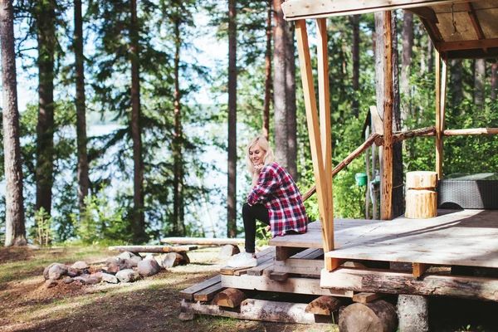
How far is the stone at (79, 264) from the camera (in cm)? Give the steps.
Edges: (70, 266), (89, 266)
Real size ≈ 27.3 cm
Size in pixels = 89 - 70 = 19 px
Focal length ≈ 530 px
Depth = focal length × real size / size in pixels = 530 × 27.3 / 19 = 761.5 cm
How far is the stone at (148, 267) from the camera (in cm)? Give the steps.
Edges: (136, 267), (160, 267)
Real size ≈ 34.3 cm
Size in pixels = 160 - 136 = 24 px
Depth = focal length × real size / size in pixels = 530 × 34.3 / 24 = 757.5 cm
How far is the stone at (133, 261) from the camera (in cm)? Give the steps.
Edges: (128, 265), (142, 258)
Real size ≈ 22.7 cm
Size in pixels = √((142 - 128)² + (265 - 258)²) = 16 px
Depth = focal length × real size / size in pixels = 530 × 22.7 / 16 = 751.9 cm
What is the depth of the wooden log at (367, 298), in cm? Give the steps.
Edges: (352, 296), (382, 296)
Real size ≈ 25.4 cm
Size in pixels = 382 - 352 = 30 px
Depth = focal length × real size / size in pixels = 530 × 25.4 / 30 = 448.7 cm
